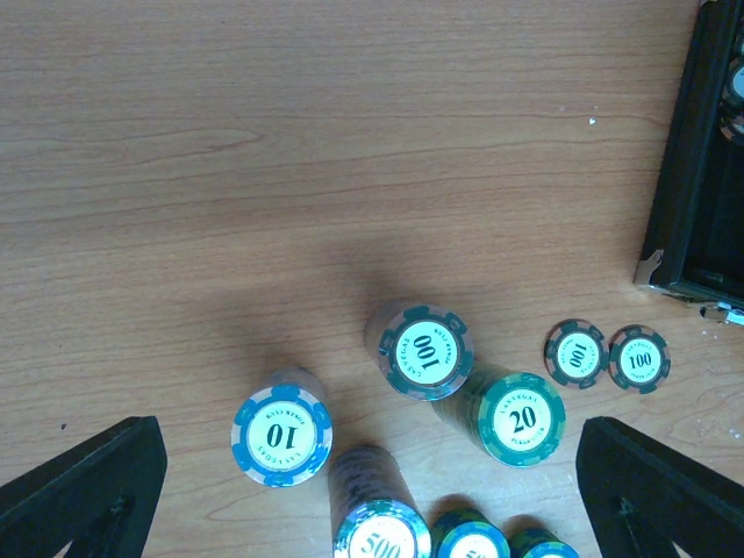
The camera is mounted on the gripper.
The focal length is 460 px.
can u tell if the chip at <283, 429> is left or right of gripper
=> left
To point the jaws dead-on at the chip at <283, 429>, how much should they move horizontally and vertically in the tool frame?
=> 0.035 m to the left and 0.057 m down
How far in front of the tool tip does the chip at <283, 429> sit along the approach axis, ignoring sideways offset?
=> 0.066 m
